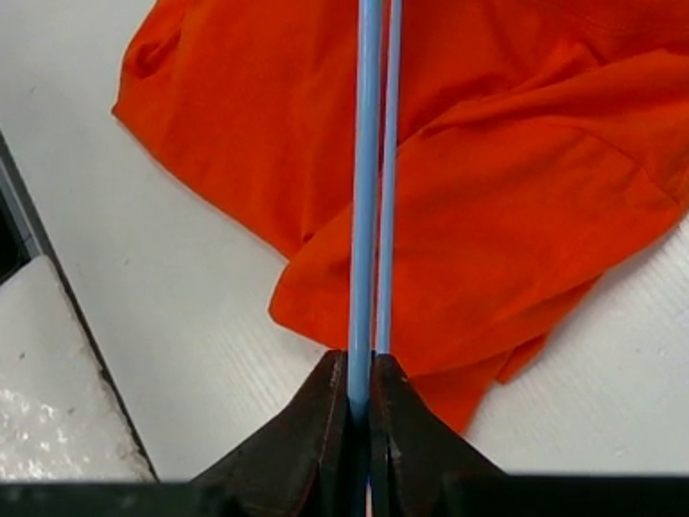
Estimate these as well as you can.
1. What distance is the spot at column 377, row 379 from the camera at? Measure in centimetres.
12.1 centimetres from the camera.
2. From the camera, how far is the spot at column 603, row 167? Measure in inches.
About 12.3 inches from the camera.
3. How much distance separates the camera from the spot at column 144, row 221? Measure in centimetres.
Approximately 44.5 centimetres.
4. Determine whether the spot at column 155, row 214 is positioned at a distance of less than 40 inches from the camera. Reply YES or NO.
YES
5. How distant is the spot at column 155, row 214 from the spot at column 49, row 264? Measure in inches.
Roughly 3.2 inches.
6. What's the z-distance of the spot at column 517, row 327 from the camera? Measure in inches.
The spot at column 517, row 327 sits about 12.6 inches away.
